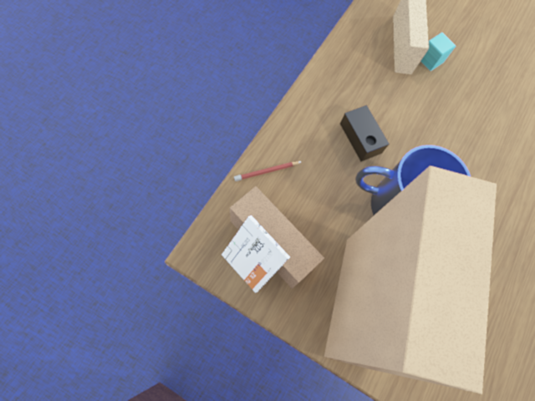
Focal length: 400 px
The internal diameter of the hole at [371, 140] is 1.5 cm.
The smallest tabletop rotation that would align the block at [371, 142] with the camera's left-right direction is 66 degrees.
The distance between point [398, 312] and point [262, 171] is 30.4 cm.
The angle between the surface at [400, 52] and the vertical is 0 degrees.
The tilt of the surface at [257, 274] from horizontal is 60 degrees.
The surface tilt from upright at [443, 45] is 90 degrees.
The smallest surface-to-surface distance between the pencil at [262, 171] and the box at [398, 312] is 12.4 cm.
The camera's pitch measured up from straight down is 20 degrees.
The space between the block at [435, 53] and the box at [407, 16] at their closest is 1.0 cm.
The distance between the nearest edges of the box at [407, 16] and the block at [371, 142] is 10.0 cm.
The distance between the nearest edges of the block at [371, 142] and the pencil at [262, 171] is 8.1 cm.
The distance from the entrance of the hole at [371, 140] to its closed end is 0.9 cm.
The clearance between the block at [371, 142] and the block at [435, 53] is 14.6 cm.
